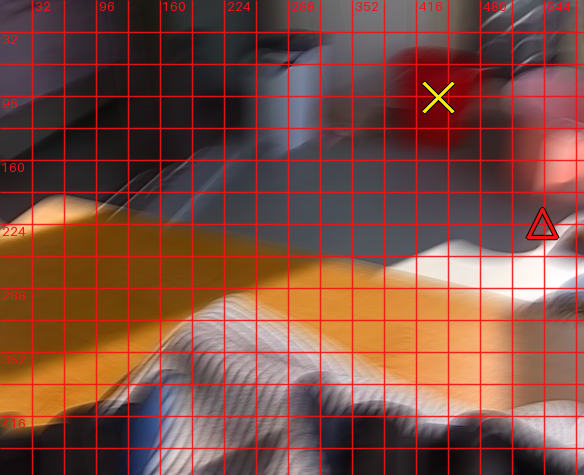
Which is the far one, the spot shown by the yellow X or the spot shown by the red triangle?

The spot shown by the yellow X

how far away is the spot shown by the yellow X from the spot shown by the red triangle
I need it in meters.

0.59 m

